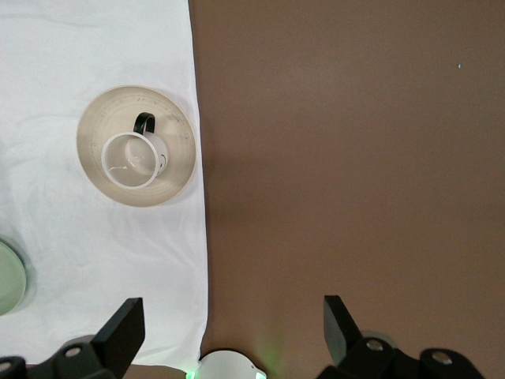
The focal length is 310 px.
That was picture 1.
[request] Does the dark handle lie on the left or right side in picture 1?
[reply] left
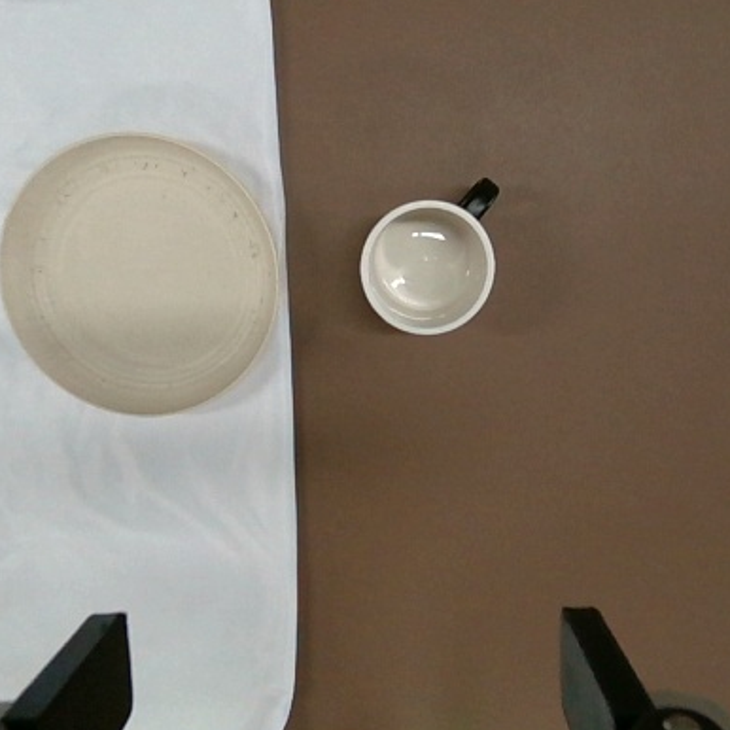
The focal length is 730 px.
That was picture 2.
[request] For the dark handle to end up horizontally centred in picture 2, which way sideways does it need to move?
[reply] left
